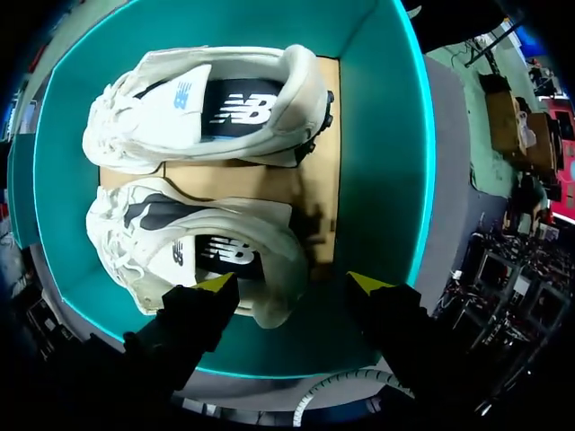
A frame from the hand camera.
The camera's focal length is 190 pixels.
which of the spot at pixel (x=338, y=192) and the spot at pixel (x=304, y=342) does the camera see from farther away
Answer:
The spot at pixel (x=338, y=192), it's more distant.
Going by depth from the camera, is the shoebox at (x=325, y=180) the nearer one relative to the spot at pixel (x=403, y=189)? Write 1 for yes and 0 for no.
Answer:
0
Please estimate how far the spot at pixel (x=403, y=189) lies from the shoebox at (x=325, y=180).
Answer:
The distance is about 0.116 metres.
